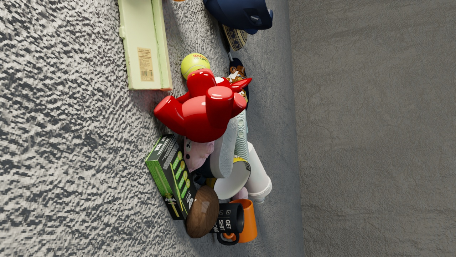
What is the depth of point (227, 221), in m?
0.766
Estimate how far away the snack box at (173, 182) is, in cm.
62.5
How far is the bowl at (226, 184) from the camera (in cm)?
81.3
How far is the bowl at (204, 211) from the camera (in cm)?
71.7
